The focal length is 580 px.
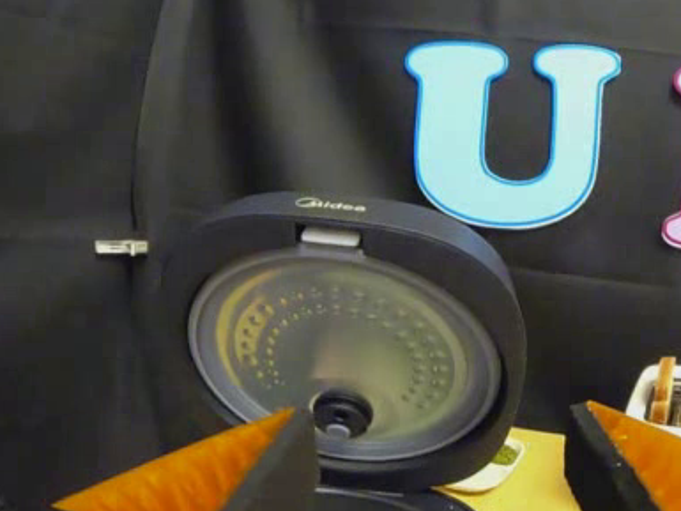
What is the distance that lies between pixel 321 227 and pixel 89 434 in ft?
3.004

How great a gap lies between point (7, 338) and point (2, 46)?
521mm

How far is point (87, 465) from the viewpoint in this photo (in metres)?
0.956

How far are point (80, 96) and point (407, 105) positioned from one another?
566mm

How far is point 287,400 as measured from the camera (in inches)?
15.72

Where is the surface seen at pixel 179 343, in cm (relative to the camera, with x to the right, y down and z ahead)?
(-11.1, 7.1, 37.4)

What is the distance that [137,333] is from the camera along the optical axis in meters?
1.049

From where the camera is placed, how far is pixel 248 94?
3.090ft

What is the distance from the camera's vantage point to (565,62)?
2.442 feet

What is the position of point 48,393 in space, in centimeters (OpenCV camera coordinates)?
(-52.3, 29.8, 88.8)

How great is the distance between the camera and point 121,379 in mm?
1024

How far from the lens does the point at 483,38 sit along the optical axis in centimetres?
78.6

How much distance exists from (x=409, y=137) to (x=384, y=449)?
0.598 m

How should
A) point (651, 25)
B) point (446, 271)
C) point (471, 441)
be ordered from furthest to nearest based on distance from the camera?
point (651, 25), point (471, 441), point (446, 271)

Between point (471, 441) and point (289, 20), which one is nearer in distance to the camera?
point (471, 441)

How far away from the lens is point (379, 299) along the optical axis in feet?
1.097

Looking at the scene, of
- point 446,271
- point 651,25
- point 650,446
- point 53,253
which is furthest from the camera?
point 53,253

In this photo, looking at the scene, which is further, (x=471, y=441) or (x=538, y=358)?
(x=538, y=358)

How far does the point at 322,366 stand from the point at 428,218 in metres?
0.148

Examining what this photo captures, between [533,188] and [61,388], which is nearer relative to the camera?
[533,188]

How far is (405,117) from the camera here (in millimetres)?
854

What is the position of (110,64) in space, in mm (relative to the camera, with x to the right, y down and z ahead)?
(-431, -364, 911)

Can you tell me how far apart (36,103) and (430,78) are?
651 millimetres
